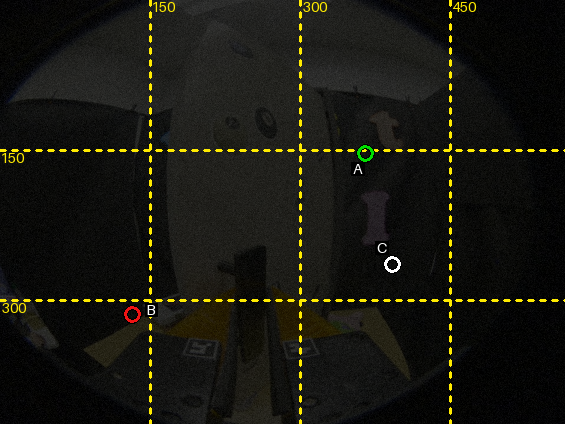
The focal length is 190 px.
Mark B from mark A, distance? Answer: Best guess: 1.70 metres.
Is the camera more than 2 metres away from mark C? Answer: No
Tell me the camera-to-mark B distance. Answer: Depth: 0.74 metres.
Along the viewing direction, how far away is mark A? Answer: 0.89 metres from the camera.
